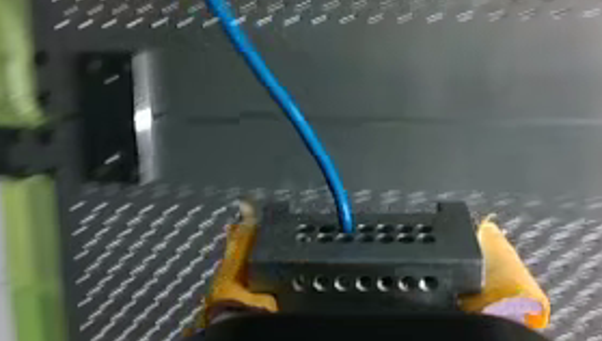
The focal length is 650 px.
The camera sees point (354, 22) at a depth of 0.442 m.
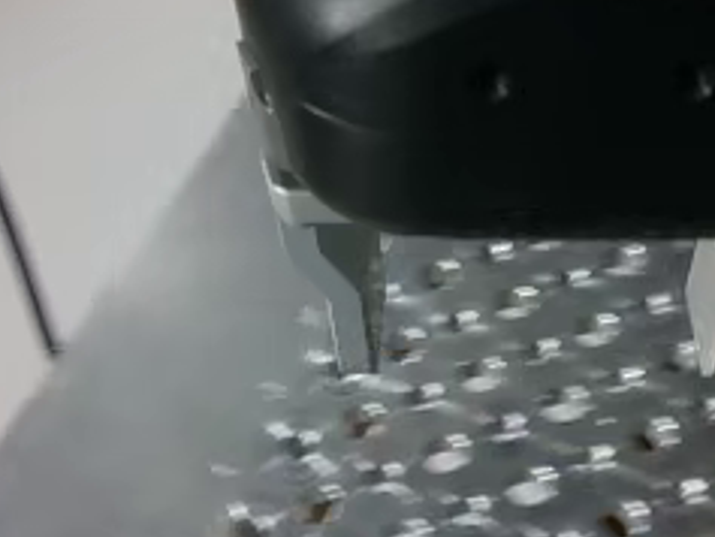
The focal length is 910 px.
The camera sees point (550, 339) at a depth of 0.206 m.
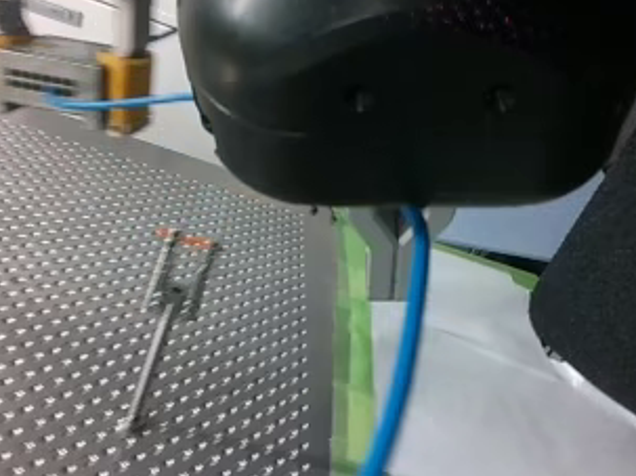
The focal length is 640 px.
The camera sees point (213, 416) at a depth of 0.491 m.
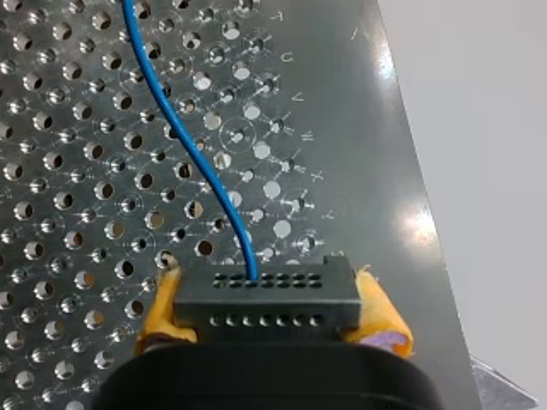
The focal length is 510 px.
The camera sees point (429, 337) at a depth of 0.251 m.
